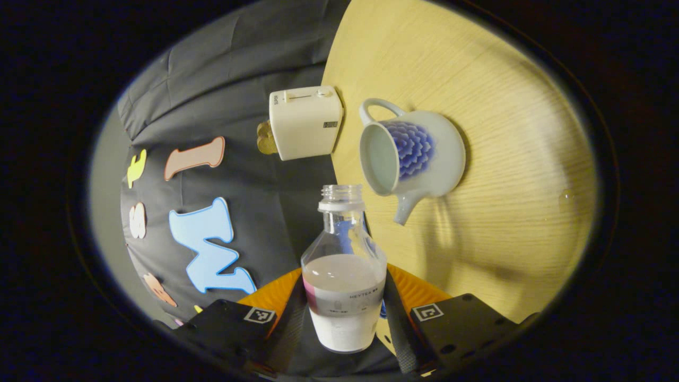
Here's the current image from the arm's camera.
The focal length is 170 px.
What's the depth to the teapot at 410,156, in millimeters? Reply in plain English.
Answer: The depth of the teapot at 410,156 is 84 mm.
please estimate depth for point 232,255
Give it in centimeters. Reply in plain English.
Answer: Point 232,255 sits 43.2 cm from the camera.
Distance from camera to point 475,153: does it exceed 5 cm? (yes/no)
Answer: yes
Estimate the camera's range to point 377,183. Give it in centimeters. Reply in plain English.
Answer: The camera sees point 377,183 at a depth of 12.4 cm.
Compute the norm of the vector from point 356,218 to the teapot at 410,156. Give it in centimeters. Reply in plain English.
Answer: Point 356,218 and the teapot at 410,156 sit about 5.7 cm from each other.
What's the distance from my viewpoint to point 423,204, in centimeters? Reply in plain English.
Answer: The depth of point 423,204 is 16.5 cm.
